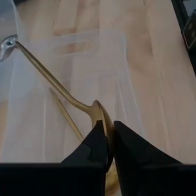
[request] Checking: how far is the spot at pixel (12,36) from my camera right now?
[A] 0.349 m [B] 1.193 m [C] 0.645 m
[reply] A
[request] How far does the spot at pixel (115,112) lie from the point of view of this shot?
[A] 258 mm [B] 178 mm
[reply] A
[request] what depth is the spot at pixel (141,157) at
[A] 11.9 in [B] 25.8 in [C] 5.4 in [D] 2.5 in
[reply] D
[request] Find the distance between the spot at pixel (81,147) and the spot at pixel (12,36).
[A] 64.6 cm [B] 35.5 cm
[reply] B
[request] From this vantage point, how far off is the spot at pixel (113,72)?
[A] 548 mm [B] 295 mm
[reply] B
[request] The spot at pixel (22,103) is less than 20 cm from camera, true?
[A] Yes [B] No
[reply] B
